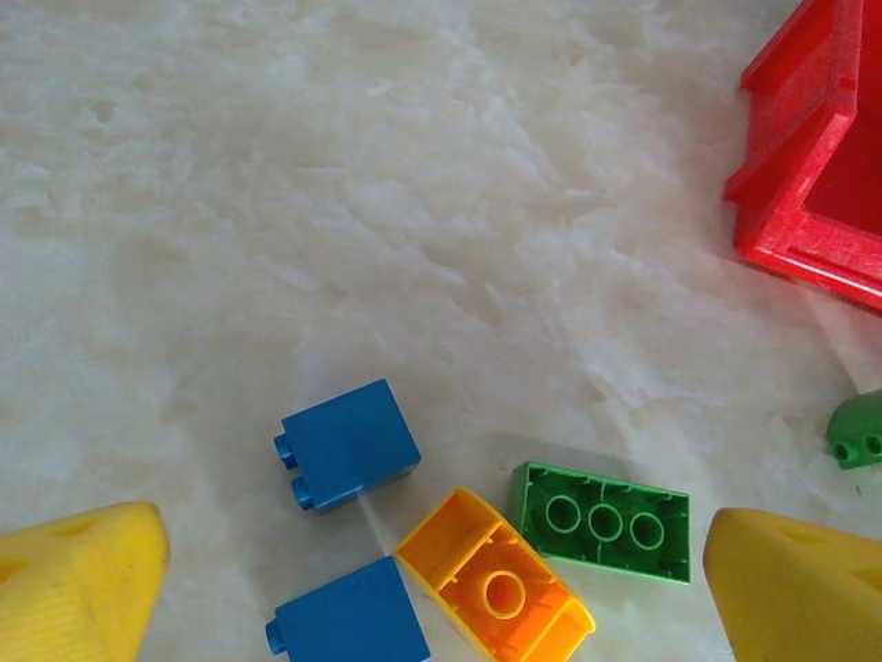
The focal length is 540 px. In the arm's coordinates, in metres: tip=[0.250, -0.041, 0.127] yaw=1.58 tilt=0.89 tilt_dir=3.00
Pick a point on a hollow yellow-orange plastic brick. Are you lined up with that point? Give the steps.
Hollow yellow-orange plastic brick: at (466, 555)
Going straight down, the gripper lands at: (385, 554)
Offset right in the picture ≈ 0.024 m
Offset up in the picture ≈ 0.000 m
Picture right, in the arm's axes = (cos(yaw), sin(yaw)) = (cos(1.58), sin(1.58)) = (-0.009, 1.000)
Picture up, in the arm's axes = (-sin(yaw), cos(yaw)) = (-1.000, -0.009)
Move = offset right × picture right + offset up × picture up = 0.024 × (-0.009, 1.000) + 0.000 × (-1.000, -0.009) = (0.000, 0.024) m
New position = tip + move = (0.250, -0.041) + (0.000, 0.024) = (0.250, -0.017) m
Distance to move = √(0.000² + 0.024²) = 0.024 m
Lined up (within 0.02 m)? 0.024 ≥ 0.02, so no
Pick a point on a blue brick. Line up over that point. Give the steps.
Blue brick: at (350, 444)
Going straight down, the gripper lands at: (385, 554)
Offset right in the picture ≈ -0.013 m
Offset up in the picture ≈ 0.035 m
Picture right, in the arm's axes = (cos(yaw), sin(yaw)) = (cos(1.58), sin(1.58)) = (-0.009, 1.000)
Picture up, in the arm's axes = (-sin(yaw), cos(yaw)) = (-1.000, -0.009)
Move = offset right × picture right + offset up × picture up = -0.013 × (-0.009, 1.000) + 0.035 × (-1.000, -0.009) = (-0.035, -0.013) m
New position = tip + move = (0.250, -0.041) + (-0.035, -0.013) = (0.215, -0.054) m
Distance to move = √((-0.035)² + (-0.013)²) = 0.037 m
Lined up before the move (within 0.02 m)? 0.037 ≥ 0.02, so no
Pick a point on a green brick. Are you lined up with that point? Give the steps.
Green brick: at (580, 517)
Going straight down, the gripper lands at: (385, 554)
Offset right in the picture ≈ 0.072 m
Offset up in the picture ≈ 0.014 m
Picture right, in the arm's axes = (cos(yaw), sin(yaw)) = (cos(1.58), sin(1.58)) = (-0.009, 1.000)
Picture up, in the arm's axes = (-sin(yaw), cos(yaw)) = (-1.000, -0.009)
Move = offset right × picture right + offset up × picture up = 0.072 × (-0.009, 1.000) + 0.014 × (-1.000, -0.009) = (-0.015, 0.072) m
New position = tip + move = (0.250, -0.041) + (-0.015, 0.072) = (0.235, 0.031) m
Distance to move = √((-0.015)² + 0.072²) = 0.074 m
Lined up (within 0.02 m)? 0.074 ≥ 0.02, so no
